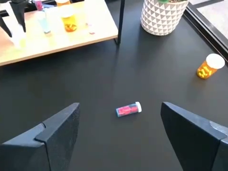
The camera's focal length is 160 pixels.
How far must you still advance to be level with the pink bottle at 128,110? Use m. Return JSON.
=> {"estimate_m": 0.25}
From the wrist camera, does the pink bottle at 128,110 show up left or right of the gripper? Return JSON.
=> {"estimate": "right"}
